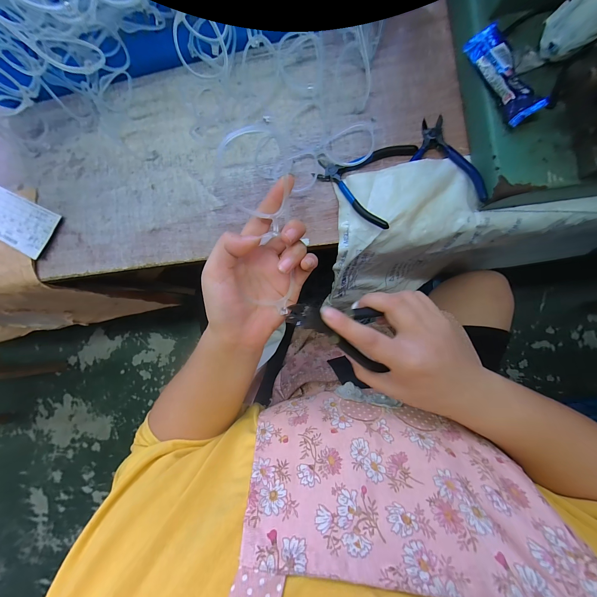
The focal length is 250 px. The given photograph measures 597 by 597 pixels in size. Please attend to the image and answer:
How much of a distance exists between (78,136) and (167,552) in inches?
21.11

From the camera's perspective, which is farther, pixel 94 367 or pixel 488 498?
pixel 94 367

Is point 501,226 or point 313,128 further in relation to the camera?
point 313,128

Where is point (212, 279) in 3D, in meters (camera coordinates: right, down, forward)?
(-0.066, -0.015, 0.194)

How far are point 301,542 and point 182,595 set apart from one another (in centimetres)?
7.0

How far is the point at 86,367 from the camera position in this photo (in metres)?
1.175

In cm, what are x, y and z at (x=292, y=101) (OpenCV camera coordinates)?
(-0.9, -27.0, 34.9)

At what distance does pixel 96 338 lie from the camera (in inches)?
47.02

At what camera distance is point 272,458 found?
0.682 feet

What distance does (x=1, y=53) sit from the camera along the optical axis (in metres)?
0.307

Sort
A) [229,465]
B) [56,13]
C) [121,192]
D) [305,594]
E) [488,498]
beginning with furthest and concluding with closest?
[121,192] → [56,13] → [229,465] → [488,498] → [305,594]

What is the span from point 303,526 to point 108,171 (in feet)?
1.630

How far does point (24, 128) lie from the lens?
0.403m

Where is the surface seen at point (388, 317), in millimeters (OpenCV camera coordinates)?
(74, 15, 209)

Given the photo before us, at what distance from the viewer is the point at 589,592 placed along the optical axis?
14.5 centimetres

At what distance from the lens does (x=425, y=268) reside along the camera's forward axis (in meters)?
0.539

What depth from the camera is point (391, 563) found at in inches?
6.17

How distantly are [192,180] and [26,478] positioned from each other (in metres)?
1.694

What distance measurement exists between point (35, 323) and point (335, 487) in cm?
92.1

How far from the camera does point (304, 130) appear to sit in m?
0.343

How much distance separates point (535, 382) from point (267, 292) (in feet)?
3.919

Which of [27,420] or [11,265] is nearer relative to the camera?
[11,265]

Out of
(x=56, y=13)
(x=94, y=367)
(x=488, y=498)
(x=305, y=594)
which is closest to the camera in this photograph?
(x=305, y=594)
